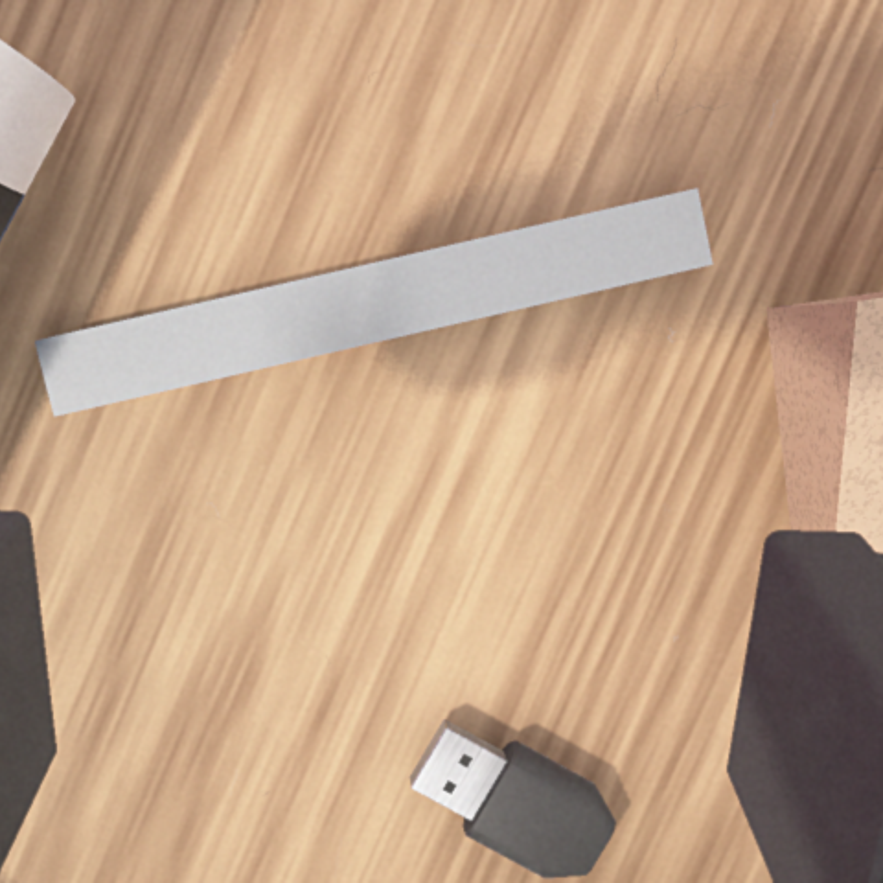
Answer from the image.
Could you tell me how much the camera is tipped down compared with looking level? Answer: 83°
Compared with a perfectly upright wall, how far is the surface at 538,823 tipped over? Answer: 90°
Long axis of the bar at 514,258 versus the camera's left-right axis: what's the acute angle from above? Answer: 13°
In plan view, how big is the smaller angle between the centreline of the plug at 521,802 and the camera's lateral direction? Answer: 30°
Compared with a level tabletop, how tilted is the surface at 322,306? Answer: 0°
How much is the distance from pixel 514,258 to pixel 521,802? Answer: 9.0 cm
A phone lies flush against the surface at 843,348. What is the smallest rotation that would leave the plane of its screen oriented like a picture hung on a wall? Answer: 1°
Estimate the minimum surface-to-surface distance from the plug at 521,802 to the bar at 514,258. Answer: 6.5 cm
